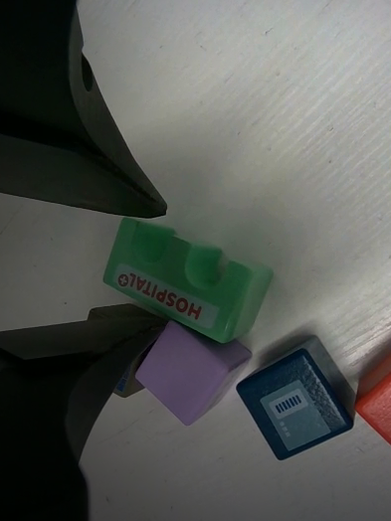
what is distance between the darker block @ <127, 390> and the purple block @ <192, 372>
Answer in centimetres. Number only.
3.2
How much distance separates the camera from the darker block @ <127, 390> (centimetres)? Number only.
15.7
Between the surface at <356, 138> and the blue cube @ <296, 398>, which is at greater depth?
surface at <356, 138>
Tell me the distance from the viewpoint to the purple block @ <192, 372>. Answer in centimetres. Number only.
14.3
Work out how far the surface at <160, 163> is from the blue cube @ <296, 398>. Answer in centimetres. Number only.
12.0
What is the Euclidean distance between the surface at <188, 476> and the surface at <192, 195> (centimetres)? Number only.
12.9
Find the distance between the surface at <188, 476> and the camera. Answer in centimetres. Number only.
17.5
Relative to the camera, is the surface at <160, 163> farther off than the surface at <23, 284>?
no
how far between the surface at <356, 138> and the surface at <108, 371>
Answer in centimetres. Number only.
12.4
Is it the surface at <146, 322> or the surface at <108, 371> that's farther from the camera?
surface at <146, 322>
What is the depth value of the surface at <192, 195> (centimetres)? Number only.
17.8
